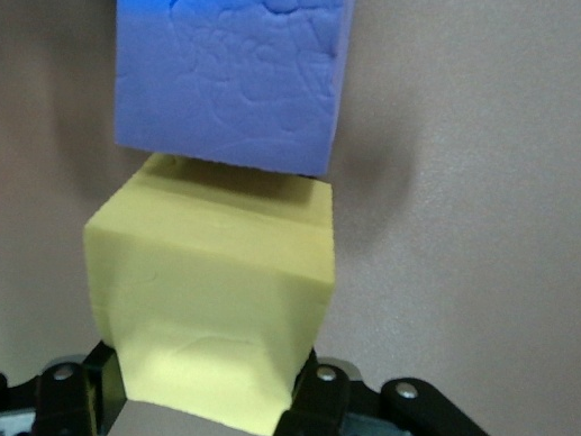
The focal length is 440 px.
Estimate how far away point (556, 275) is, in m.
0.157
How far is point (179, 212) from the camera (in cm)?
11.1
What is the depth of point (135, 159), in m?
0.185
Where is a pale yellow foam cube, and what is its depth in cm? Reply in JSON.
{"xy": [209, 255], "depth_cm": 9.9}
